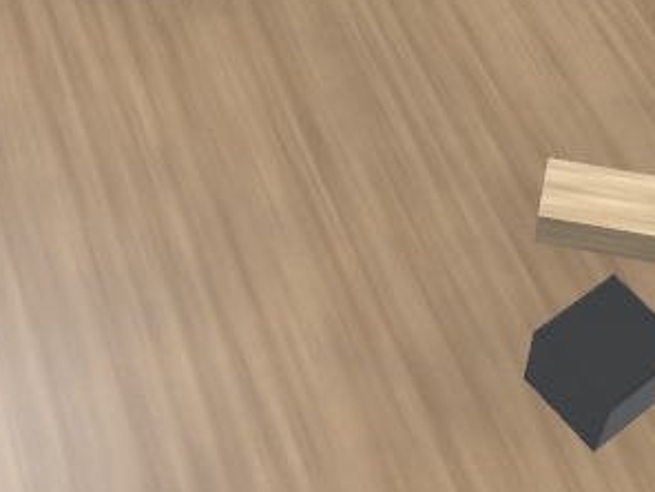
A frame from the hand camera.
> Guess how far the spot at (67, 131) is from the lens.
The picture puts the spot at (67, 131) at a depth of 30.2 centimetres.
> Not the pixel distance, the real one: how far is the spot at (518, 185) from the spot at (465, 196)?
The spot at (518, 185) and the spot at (465, 196) sit about 1.6 centimetres from each other.
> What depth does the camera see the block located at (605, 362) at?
The distance from the camera to the block located at (605, 362) is 21.8 centimetres.
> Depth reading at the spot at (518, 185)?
The spot at (518, 185) lies at roughly 28.1 centimetres from the camera.
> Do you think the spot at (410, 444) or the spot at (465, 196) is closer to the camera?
When the spot at (410, 444) and the spot at (465, 196) are compared by distance to the camera, the closer is the spot at (410, 444).
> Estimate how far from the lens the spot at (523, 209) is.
The camera is separated from the spot at (523, 209) by 27.7 centimetres.
